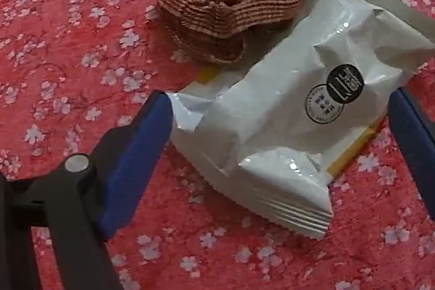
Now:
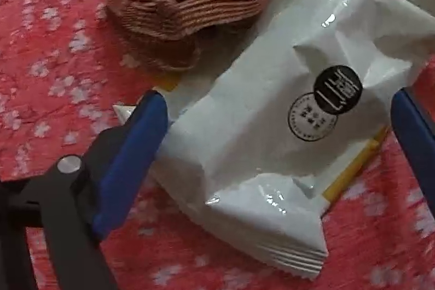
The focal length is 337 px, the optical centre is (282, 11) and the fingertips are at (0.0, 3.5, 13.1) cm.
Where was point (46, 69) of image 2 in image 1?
[97, 61]
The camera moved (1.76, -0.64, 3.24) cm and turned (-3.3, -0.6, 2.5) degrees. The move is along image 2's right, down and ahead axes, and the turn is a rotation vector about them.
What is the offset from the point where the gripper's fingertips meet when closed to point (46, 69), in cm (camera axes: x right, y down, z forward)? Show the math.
In image 1: (97, 61)
Lens distortion: too large to triangulate
Estimated depth: about 13.8 cm
Right of the camera: about -11.9 cm
Down from the camera: about 2.9 cm
From the fingertips = (right, down, depth) - fingertips = (-11.9, 2.9, 13.8) - (0.0, 3.5, 13.1) = (-11.9, -0.6, 0.7) cm
Would the fingertips close on that exact spot? no
